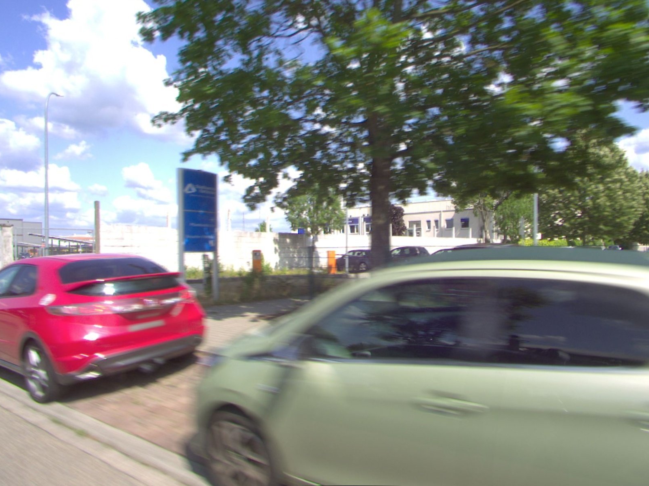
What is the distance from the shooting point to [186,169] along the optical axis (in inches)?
393

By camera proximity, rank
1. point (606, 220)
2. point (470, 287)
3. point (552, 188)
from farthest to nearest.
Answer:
point (606, 220) > point (552, 188) > point (470, 287)

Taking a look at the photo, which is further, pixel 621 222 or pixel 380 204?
pixel 621 222

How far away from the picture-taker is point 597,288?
1.57 m

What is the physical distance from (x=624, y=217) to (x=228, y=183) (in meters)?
20.5

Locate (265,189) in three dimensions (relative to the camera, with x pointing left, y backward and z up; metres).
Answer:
(1.41, -9.77, 1.25)

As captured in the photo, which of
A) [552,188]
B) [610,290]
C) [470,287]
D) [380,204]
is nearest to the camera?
[610,290]

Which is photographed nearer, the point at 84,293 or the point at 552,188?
the point at 84,293

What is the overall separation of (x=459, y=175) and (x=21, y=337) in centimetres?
652

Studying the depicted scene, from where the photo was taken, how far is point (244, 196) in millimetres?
11027

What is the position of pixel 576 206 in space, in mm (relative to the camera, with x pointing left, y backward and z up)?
(-13568, -20644, 1905)

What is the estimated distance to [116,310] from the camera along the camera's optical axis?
13.8 ft

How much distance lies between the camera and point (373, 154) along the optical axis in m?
6.28

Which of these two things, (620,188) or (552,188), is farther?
(620,188)

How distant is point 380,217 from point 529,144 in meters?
3.52

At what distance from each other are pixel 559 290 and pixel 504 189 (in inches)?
382

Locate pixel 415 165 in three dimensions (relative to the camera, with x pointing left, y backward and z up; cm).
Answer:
(-206, -892, 168)

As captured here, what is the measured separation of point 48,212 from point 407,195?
15483 mm

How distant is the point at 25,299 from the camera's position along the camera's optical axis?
4.50 metres

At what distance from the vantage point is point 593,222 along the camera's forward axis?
873 inches

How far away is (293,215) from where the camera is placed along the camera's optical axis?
2324cm

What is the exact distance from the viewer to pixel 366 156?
625 centimetres

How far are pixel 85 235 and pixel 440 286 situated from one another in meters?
19.5
